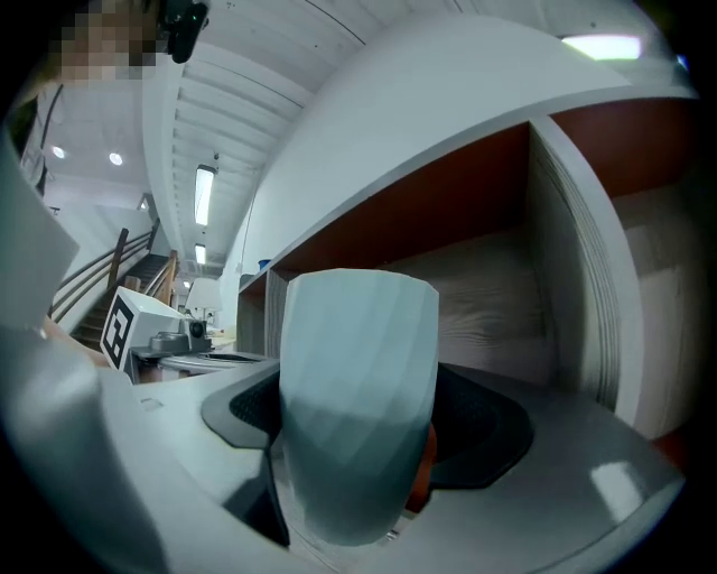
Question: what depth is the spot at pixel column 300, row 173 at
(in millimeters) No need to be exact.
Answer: Approximately 606 mm

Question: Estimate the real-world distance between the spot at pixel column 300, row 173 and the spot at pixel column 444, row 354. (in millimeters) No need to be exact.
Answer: Approximately 766 mm

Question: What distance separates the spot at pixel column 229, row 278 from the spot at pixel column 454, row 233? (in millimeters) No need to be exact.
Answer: Approximately 2606 mm

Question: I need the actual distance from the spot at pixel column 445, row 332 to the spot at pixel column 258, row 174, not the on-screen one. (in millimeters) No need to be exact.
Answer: Approximately 2378 mm

